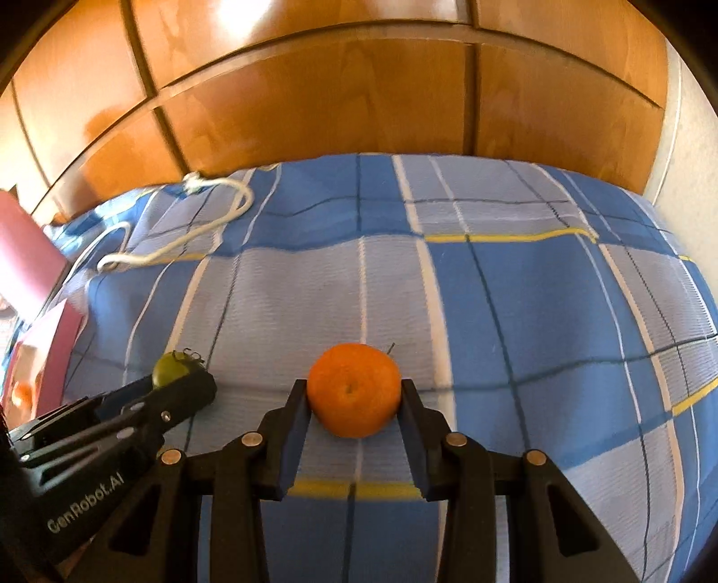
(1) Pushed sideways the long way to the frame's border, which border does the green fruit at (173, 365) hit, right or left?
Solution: right
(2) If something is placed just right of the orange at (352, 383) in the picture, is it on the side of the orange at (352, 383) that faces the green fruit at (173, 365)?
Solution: no
